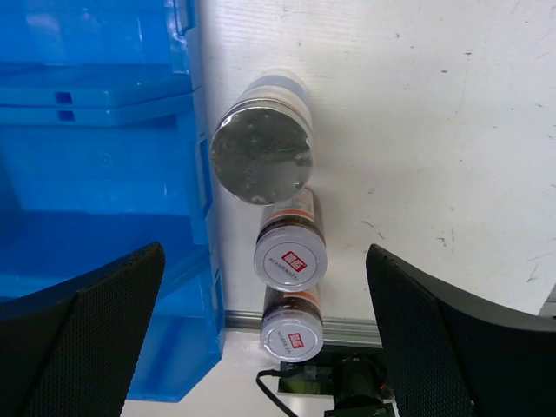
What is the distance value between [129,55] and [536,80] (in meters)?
0.357

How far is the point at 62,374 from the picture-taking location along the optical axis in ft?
0.264

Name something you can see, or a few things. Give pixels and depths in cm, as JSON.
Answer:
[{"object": "white caps", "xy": [290, 258], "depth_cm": 28.0}]

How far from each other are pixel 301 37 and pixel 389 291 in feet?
0.803

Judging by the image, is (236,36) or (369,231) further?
(369,231)

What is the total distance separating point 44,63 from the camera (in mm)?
303

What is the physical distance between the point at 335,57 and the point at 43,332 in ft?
0.951

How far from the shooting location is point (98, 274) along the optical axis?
0.349ft

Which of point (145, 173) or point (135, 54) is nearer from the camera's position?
point (135, 54)

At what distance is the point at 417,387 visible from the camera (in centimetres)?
9.5

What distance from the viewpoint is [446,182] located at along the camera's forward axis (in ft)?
1.122

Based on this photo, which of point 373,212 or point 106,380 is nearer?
point 106,380

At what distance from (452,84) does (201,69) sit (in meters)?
0.219

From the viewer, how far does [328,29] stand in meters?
0.283

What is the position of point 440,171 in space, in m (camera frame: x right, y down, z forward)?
(0.161, -0.042, 0.337)

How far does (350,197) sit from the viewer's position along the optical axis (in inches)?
14.01

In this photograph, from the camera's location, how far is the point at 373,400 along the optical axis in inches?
15.57

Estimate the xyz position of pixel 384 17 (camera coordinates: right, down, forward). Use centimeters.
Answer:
(8.7, -16.1, 27.6)
